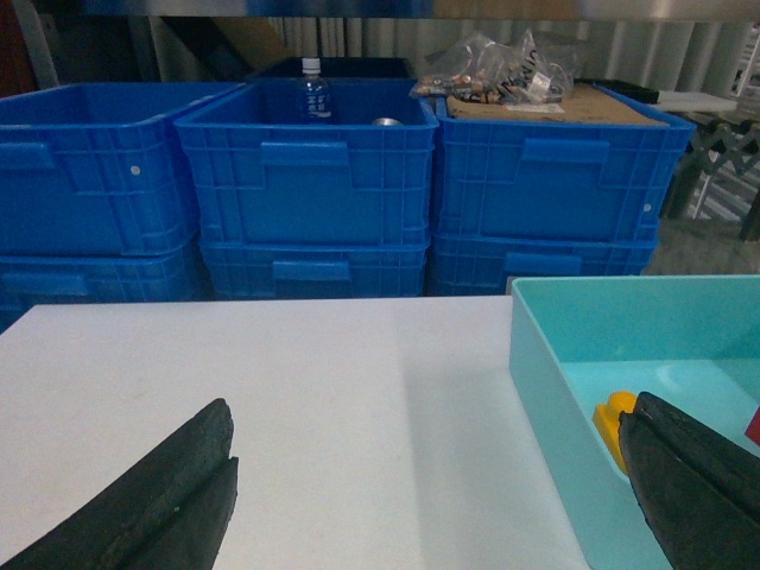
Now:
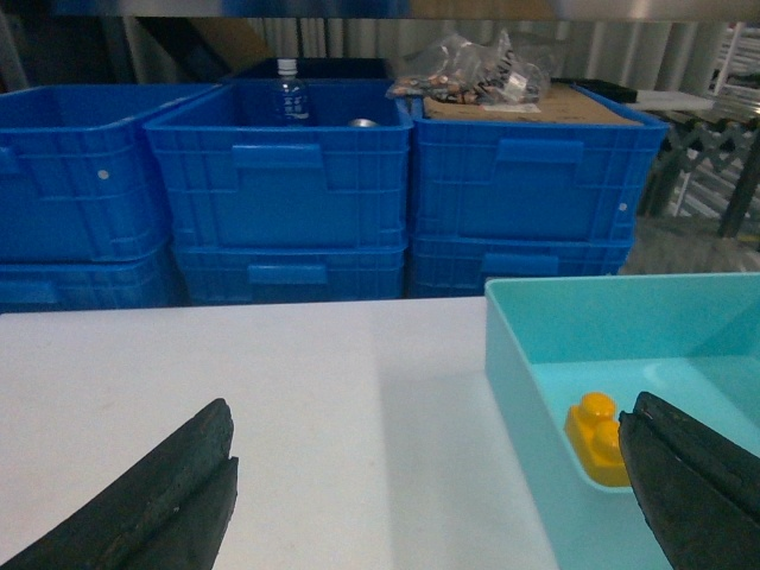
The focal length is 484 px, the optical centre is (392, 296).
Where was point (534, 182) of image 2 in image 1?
[559, 182]
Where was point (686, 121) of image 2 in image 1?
[709, 122]
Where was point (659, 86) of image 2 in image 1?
[680, 86]
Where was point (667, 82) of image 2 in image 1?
[689, 83]
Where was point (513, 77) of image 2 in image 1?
[537, 77]
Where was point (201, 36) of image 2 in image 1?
[223, 35]
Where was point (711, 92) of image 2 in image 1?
[734, 93]
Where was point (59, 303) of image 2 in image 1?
[90, 295]
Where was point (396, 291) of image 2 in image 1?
[418, 289]
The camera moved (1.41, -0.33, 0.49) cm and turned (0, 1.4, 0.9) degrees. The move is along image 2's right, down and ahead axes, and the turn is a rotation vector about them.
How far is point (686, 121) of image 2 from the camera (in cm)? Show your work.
Match in image 1: (709, 122)
Lens distortion: small
Corrected for the turn = (709, 122) rotated by (0, -1.4, -0.9) degrees = (690, 120)
Disparity in x = 690 − 686 = 4 px, too small to triangulate
Depth by eye ≈ 152.1 cm
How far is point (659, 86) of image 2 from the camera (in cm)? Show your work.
Match in image 1: (680, 86)
Lens distortion: small
Corrected for the turn = (680, 86) rotated by (0, -1.4, -0.9) degrees = (661, 85)
Disparity in x = 661 − 659 = 2 px, too small to triangulate
Depth by eye ≈ 205.1 cm
